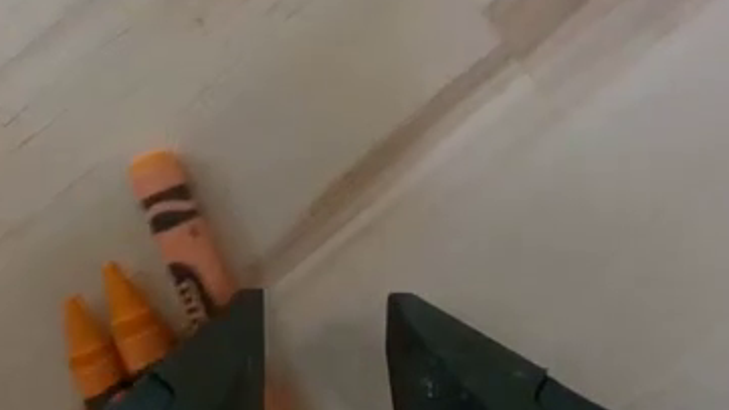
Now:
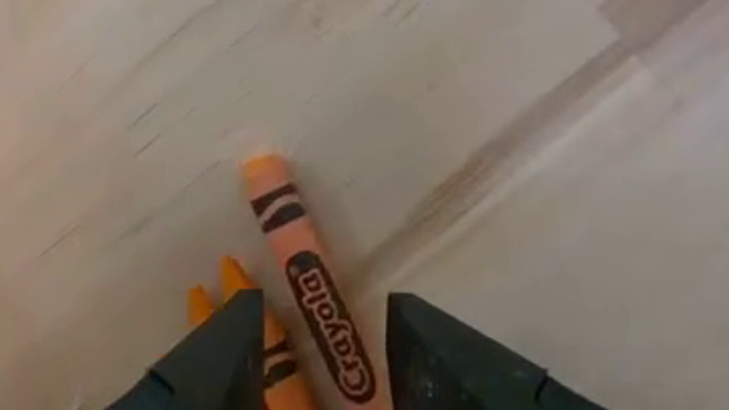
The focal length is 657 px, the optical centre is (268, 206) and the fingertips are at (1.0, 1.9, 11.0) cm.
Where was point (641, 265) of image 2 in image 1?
[527, 270]
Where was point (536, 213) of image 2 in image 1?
[424, 216]
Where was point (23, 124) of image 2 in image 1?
out of view
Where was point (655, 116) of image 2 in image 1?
[537, 120]
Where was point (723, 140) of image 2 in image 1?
[602, 147]
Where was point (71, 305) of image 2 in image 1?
out of view
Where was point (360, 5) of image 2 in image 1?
[245, 0]
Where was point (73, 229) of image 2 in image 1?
out of view
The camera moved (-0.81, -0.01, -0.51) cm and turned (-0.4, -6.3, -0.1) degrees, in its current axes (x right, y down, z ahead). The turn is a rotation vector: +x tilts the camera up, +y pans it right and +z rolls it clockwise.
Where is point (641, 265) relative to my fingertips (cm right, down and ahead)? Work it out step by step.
Match in image 1: (527, 270)
Lens distortion: small, but there's too little parallax to triangulate reliably
Depth by eye ~ 11.3 cm
Right of the camera = (x - centre x) * depth / focal length = (641 - 268) * 11.3 / 657 = 6.4 cm
Down from the camera = (y - centre y) * depth / focal length = (265 - 206) * 11.3 / 657 = 1.0 cm
Offset = (right, down, depth) - fingertips = (6.4, 1.0, 11.3) - (1.0, 1.9, 11.0) = (5.4, -0.9, 0.3) cm
Would closing now pinch that exact spot? no
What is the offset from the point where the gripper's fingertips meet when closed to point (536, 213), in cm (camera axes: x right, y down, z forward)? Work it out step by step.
Match in image 1: (424, 216)
Lens distortion: small
Without the rotation = (424, 216) rotated by (0.4, 6.3, 0.1) degrees = (503, 212)
Parallax in x = 503 - 536 = -33 px
Pixels from centre = 503 - 268 = 235 px
Depth = (focal length * move right - pixels from centre * move ahead) / parallax = (657 * (-0.81) - 235 * (-0.51)) / (-33) = (-532.17 - (-119.85)) / (-33) = -412.32 / (-33) = 12.5 cm
Right of the camera = (x - centre x) * depth / focal length = (536 - 268) * 12.5 / 657 = 5.1 cm
Down from the camera = (y - centre y) * depth / focal length = (213 - 206) * 12.5 / 657 = 0.1 cm
Offset = (right, down, depth) - fingertips = (5.1, 0.1, 12.5) - (1.0, 1.9, 11.0) = (4.1, -1.8, 1.5) cm
Would closing now pinch that exact spot? no
